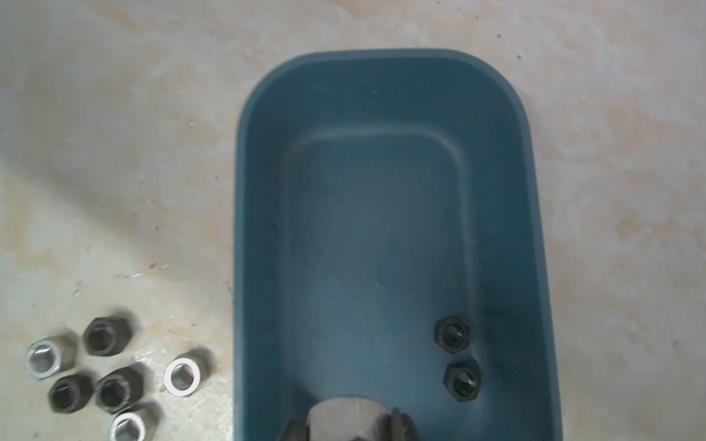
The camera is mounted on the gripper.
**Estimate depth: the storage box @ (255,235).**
18.1 centimeters.

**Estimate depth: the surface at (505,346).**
19.3 centimeters.

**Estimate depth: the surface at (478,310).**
22.0 centimeters.

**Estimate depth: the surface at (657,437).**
20.8 centimeters.

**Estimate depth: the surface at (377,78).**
20.8 centimeters.

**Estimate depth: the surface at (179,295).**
22.5 centimeters.

